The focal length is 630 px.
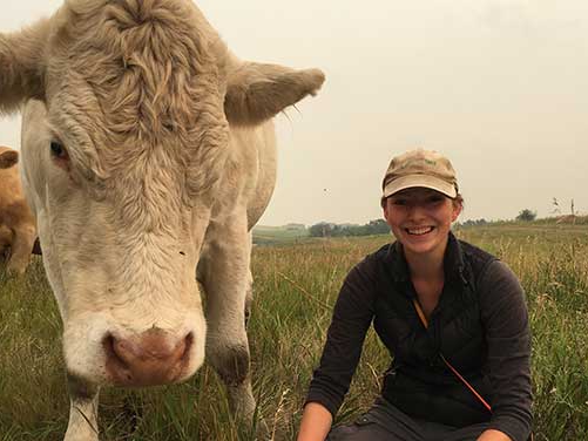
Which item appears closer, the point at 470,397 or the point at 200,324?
the point at 200,324

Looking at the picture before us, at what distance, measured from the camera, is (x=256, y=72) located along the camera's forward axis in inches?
114

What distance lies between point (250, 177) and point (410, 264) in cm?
143

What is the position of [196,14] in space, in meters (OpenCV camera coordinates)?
(-0.43, -0.90, 2.76)

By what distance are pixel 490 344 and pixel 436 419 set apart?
425mm

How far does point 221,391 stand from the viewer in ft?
9.56

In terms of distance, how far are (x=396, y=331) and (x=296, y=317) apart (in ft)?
7.97

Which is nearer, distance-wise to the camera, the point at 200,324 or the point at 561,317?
the point at 200,324

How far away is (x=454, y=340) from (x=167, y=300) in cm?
128

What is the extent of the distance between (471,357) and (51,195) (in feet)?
6.10

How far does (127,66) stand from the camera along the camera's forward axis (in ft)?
7.85

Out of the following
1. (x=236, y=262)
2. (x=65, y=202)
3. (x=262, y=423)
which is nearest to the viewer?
(x=65, y=202)

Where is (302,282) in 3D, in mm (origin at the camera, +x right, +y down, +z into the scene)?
(85, 645, 6595)

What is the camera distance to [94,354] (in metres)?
2.03

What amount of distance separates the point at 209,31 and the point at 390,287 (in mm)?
1411

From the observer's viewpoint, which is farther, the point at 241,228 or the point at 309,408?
the point at 241,228

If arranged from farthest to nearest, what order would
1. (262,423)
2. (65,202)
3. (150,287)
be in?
1. (262,423)
2. (65,202)
3. (150,287)

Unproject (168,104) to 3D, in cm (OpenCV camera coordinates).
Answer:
(-47, -43, 235)

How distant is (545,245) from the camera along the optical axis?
9.63 m

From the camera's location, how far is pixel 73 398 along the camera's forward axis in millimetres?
3132

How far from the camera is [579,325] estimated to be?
3.80m

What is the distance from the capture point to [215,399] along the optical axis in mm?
3163

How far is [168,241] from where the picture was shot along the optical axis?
85.2 inches
